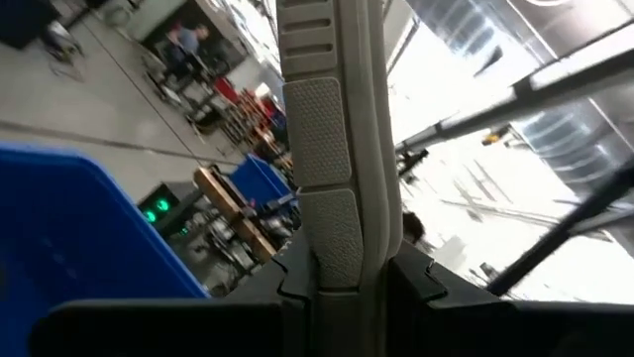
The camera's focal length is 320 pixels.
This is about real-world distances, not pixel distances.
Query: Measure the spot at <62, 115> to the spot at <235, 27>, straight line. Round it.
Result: 3.2 m
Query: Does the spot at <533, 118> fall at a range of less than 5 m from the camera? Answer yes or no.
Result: yes
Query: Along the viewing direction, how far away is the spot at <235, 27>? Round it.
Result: 5.1 m
